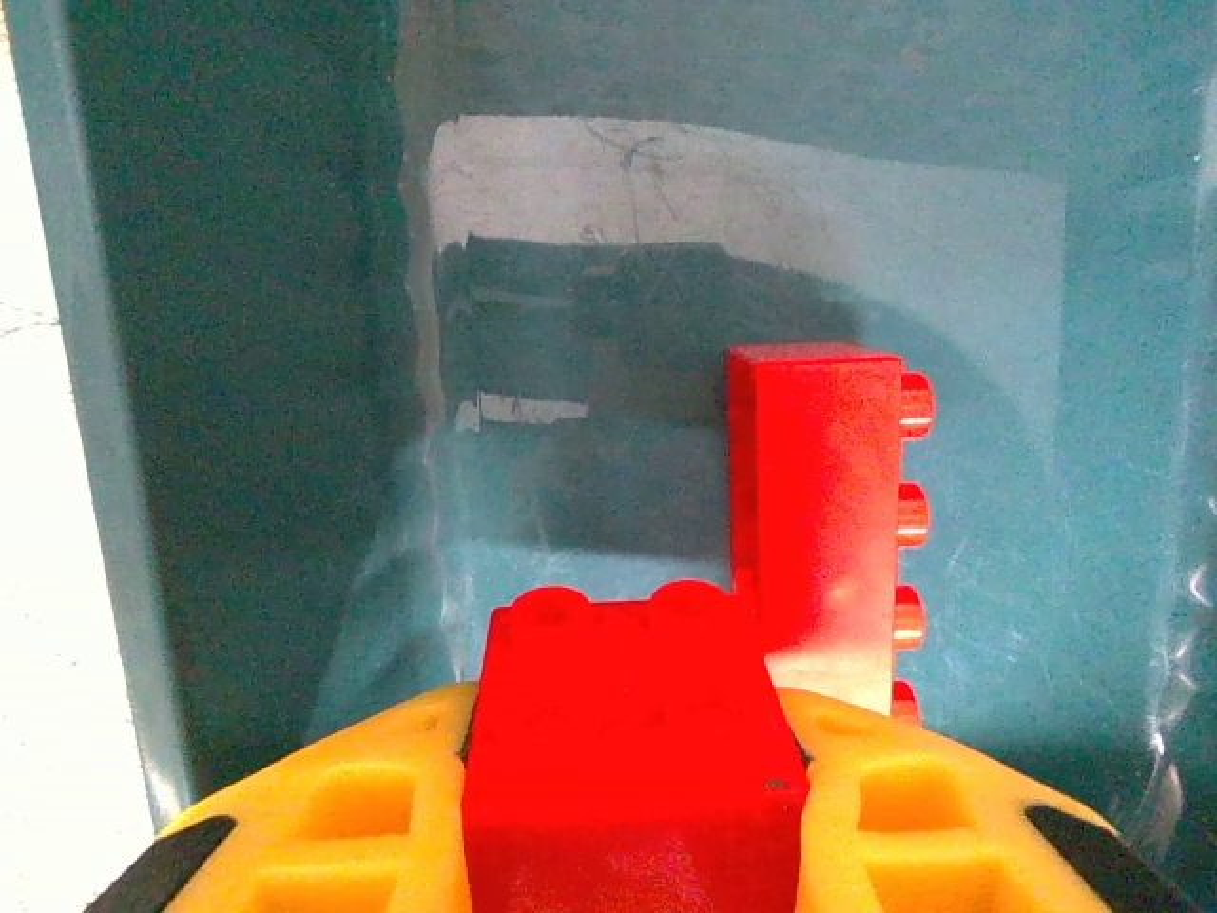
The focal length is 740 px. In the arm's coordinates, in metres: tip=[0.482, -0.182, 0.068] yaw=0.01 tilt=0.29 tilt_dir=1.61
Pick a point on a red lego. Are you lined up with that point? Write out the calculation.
Red lego: at (636, 775)
Going straight down, the gripper lands at: (629, 728)
Offset right in the image ~ 0.001 m
Offset up in the image ~ 0.009 m (measured in the arm's xy plane; from this camera angle, the point appears below the landing spot)
Image right, in the arm's axes = (cos(yaw), sin(yaw)) = (cos(0.01), sin(0.01)) = (1.000, 0.010)
Image up, in the arm's axes = (-sin(yaw), cos(yaw)) = (-0.010, 1.000)
Move = offset right * image right + offset up * image up = 0.001 * (1.000, 0.010) + 0.009 * (-0.010, 1.000) = (0.001, 0.009) m
New position = tip + move = (0.482, -0.182) + (0.001, 0.009) = (0.483, -0.173) m
Length of the move = sqrt(0.001**2 + 0.009**2) = 0.009 m
Lined up (within 0.02 m)? 0.009 < 0.02, so yes
